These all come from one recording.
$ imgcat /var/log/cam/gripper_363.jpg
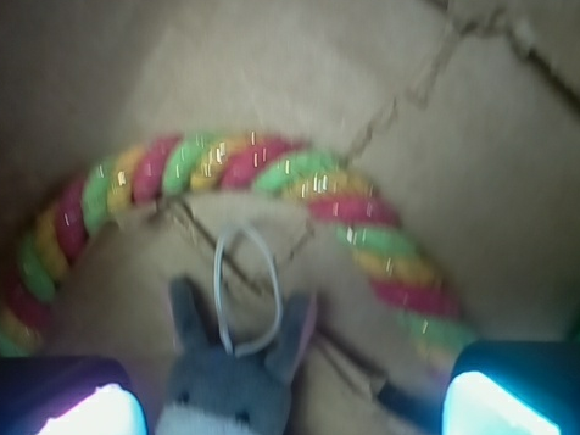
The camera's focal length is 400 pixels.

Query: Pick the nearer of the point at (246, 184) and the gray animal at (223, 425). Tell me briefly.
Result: The gray animal at (223, 425), I think.
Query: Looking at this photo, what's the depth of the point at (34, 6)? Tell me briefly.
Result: That's 11.0cm.
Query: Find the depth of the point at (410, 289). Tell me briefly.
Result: 11.0cm, roughly.
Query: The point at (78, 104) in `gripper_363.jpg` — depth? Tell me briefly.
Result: Its depth is about 12.7cm.
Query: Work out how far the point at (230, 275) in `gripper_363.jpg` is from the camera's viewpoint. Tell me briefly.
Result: The depth is 13.1cm.
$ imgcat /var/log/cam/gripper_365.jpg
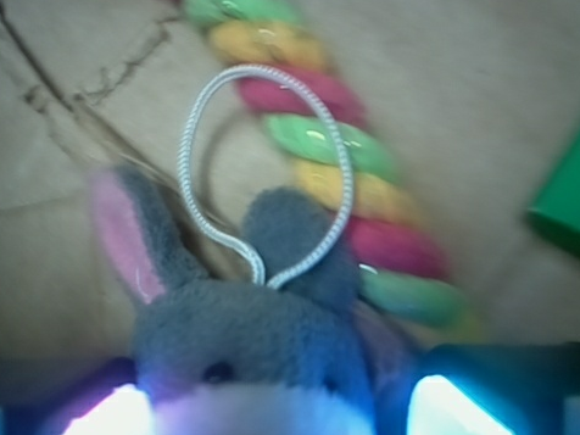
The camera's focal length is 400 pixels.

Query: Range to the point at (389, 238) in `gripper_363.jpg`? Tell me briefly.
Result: 11.0cm from the camera.
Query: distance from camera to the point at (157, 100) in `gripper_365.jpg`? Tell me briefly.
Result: About 8.6cm.
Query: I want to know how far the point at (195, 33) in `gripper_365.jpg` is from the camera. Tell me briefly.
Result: The point at (195, 33) in `gripper_365.jpg` sits about 8.6cm away.
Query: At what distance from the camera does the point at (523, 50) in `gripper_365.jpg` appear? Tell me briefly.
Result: About 8.5cm from the camera.
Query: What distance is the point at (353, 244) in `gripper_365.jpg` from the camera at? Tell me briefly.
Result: Somewhere near 7.4cm.
